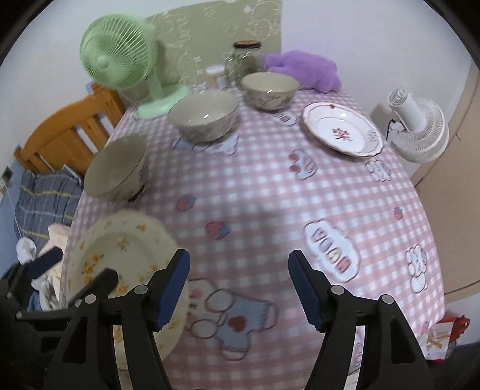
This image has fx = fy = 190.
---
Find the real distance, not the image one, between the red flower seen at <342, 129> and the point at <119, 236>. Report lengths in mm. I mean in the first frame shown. 449 millimeters
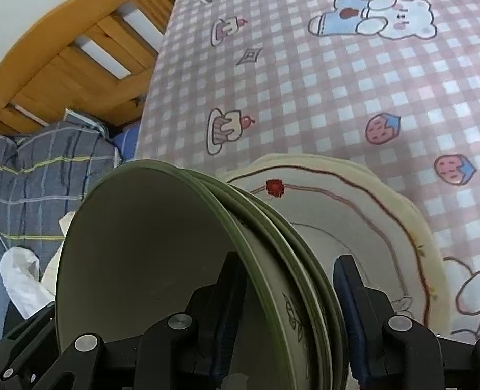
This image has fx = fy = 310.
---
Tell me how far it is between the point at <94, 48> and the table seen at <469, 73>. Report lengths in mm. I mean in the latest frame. 787 millimeters
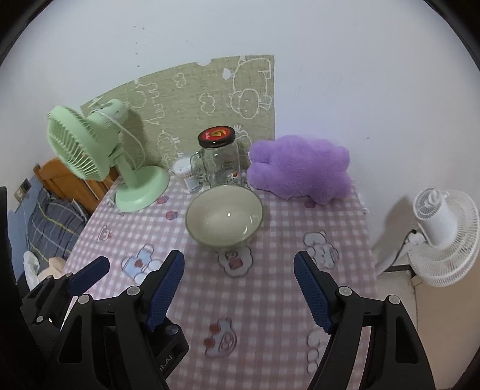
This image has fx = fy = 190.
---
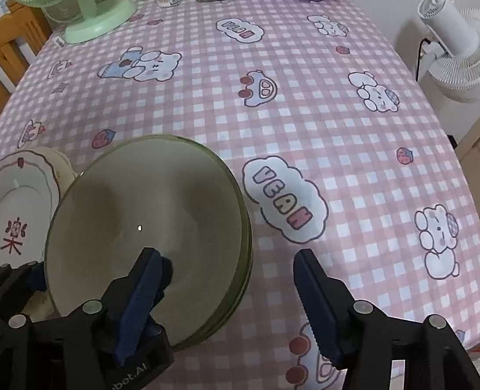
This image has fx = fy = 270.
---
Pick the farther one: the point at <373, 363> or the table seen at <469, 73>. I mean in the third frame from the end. the table seen at <469, 73>
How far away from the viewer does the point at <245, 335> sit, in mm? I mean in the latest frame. 197 millimeters
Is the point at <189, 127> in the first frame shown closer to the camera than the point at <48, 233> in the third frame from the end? yes
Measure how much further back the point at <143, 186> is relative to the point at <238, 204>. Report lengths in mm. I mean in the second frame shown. 28 millimeters
